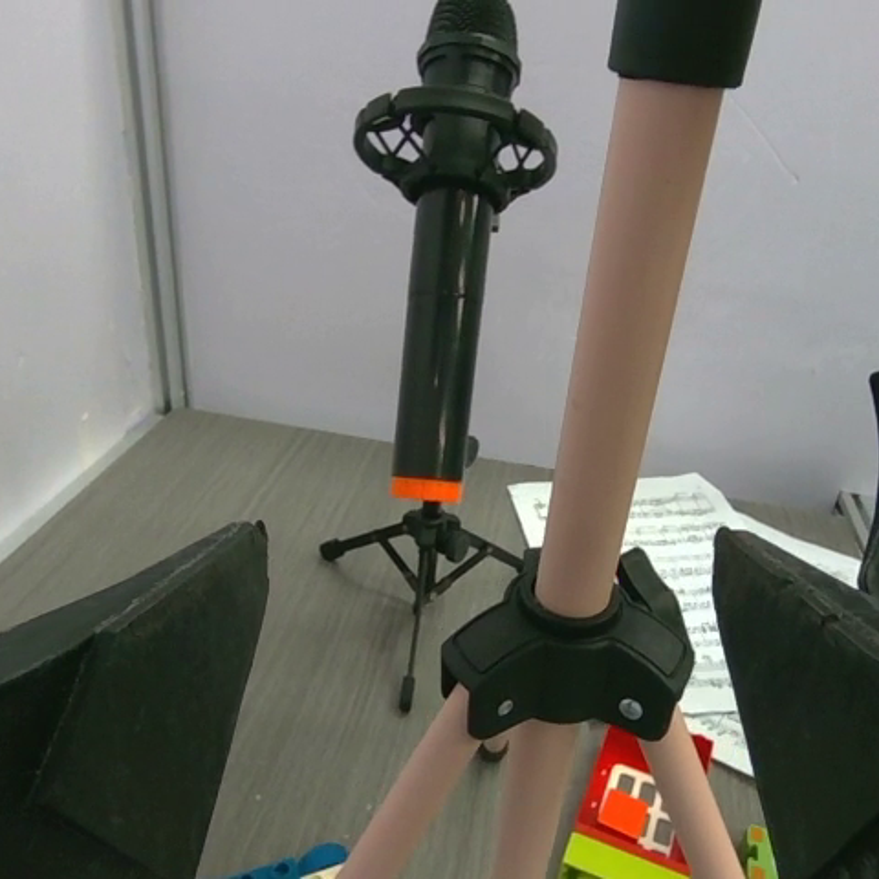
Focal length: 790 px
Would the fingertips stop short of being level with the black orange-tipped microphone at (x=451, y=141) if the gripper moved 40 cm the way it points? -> no
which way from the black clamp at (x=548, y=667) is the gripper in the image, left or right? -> left
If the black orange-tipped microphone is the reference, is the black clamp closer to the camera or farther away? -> closer
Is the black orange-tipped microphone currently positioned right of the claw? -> no
